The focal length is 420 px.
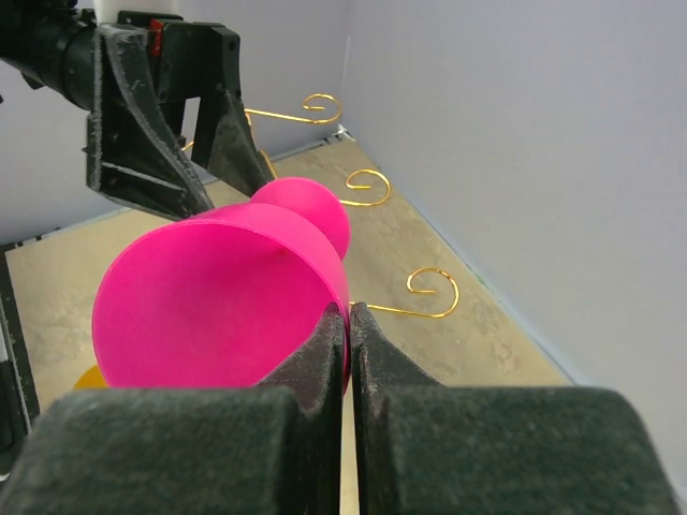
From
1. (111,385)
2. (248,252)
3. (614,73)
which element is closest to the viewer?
(111,385)

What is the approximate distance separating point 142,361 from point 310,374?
0.095 metres

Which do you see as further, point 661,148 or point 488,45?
point 488,45

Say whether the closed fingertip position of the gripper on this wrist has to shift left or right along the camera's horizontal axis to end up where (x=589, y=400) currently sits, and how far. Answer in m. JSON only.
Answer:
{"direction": "right", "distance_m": 0.020}

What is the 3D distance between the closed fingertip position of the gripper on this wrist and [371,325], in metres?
0.032

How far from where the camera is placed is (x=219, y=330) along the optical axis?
17.3 centimetres

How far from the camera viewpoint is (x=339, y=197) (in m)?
0.866

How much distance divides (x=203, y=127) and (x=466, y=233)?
1.876ft

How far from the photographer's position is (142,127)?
23.5 cm

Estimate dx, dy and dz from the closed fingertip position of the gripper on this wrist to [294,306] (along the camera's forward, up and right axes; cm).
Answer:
(3.0, -0.3, -2.3)

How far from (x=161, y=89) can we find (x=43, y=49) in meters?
0.073

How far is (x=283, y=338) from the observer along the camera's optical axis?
17.9 cm

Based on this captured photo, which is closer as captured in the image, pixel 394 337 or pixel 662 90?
pixel 662 90

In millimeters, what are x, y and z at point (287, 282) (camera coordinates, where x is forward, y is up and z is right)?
(179, -8, -27)

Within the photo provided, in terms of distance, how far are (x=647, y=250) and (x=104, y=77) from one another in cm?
58.5

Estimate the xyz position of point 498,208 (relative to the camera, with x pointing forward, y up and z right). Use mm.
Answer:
(696, 90, 245)

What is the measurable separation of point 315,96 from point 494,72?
0.412m

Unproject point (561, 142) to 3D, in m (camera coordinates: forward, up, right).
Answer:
(0.557, 0.161, 0.282)

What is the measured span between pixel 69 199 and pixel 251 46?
1.424 feet

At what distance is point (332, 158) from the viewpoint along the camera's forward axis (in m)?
0.932

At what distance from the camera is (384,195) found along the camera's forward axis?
0.881 m

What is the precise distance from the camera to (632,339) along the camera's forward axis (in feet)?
1.897

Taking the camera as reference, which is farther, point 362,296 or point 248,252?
point 362,296

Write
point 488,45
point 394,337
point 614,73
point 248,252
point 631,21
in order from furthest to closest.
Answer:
point 394,337, point 488,45, point 614,73, point 631,21, point 248,252

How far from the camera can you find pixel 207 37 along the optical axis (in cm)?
28.0

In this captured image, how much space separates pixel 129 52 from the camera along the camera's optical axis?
216 mm

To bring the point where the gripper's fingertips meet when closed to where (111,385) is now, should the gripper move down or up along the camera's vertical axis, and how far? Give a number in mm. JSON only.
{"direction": "down", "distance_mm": 25}
